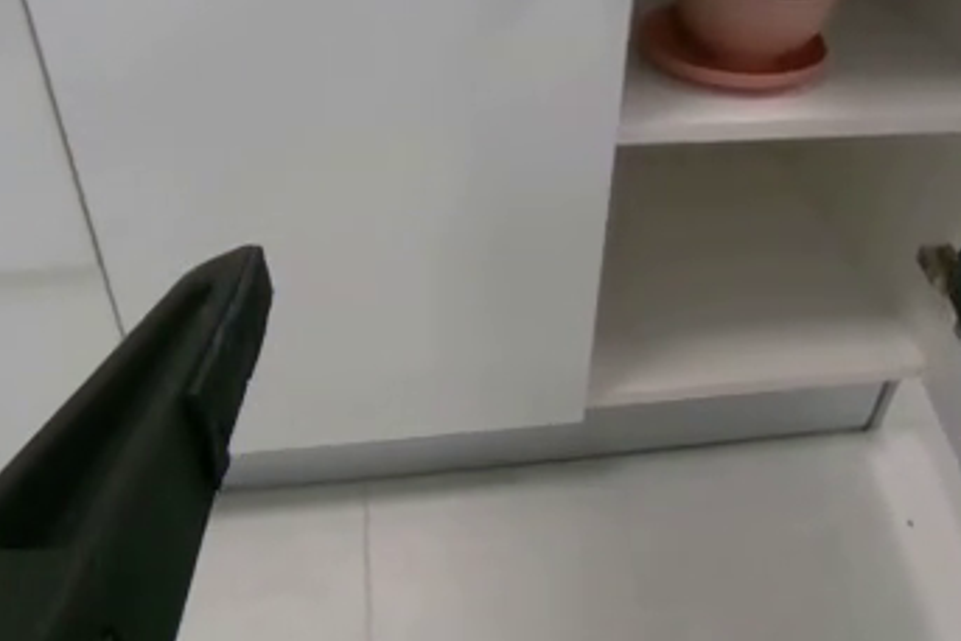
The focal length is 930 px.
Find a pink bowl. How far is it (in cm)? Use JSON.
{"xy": [763, 26], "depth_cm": 77.3}
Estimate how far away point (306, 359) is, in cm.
78.1
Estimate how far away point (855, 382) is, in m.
0.972
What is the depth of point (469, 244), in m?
0.743
